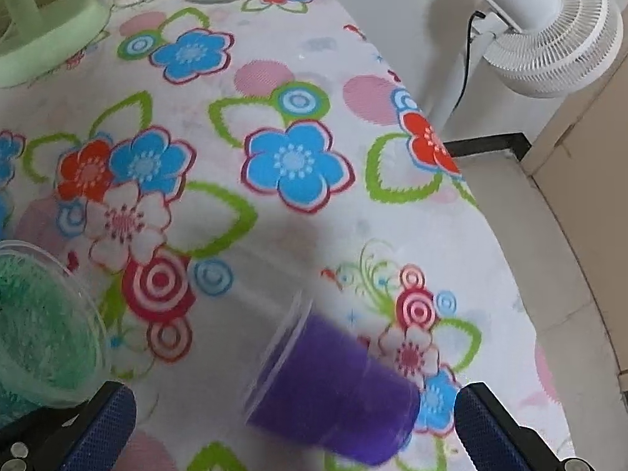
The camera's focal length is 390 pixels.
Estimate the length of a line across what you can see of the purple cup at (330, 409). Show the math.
Actual size ≈ 5.3 cm
Endpoints: (314, 447), (361, 343)
Apparent size = √((361 - 314)² + (447 - 343)²) = 114 px
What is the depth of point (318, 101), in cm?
30.0
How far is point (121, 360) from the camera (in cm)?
22.0
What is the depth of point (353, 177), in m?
0.27
